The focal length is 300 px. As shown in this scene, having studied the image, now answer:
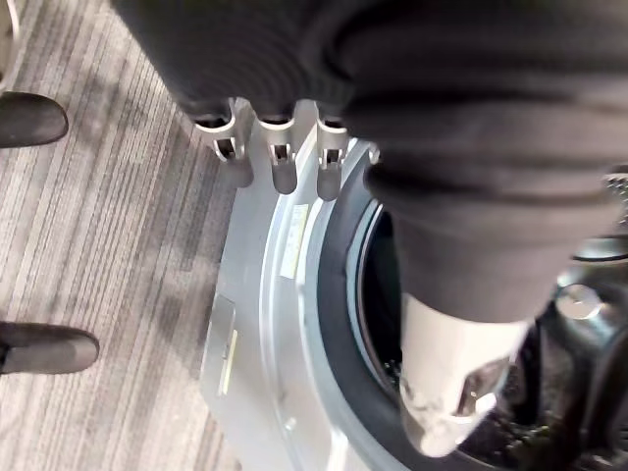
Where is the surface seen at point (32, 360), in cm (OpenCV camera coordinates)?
(-40.5, 16.2, 41.1)

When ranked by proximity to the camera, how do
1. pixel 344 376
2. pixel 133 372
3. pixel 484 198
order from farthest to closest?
pixel 133 372 → pixel 344 376 → pixel 484 198

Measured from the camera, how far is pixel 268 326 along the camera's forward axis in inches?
12.81

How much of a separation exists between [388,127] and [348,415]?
0.799 ft

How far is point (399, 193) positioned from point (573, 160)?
0.029 m

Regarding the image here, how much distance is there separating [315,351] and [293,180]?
17.0cm

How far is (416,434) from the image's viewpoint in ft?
0.341

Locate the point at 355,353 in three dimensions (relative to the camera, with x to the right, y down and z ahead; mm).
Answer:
(30, 97, 265)

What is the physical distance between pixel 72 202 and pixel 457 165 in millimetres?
554

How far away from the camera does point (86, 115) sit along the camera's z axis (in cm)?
43.4

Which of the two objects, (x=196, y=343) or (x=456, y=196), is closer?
(x=456, y=196)

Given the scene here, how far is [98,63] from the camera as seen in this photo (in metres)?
0.434

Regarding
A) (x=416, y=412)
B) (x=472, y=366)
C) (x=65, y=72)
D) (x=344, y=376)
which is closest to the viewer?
(x=472, y=366)

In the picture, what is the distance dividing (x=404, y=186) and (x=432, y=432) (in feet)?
0.275

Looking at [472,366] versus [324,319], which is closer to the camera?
[472,366]

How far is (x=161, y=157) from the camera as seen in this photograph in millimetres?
490

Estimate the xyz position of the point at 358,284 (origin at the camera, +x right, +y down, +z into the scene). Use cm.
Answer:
(3.5, 3.8, 28.6)

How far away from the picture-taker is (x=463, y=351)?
0.247 ft

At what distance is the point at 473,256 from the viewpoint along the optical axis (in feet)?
0.202

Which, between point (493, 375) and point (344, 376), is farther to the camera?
point (344, 376)

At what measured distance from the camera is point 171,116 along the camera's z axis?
491 millimetres

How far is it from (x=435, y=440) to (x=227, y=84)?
124 millimetres

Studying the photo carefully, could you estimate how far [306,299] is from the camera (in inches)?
11.43
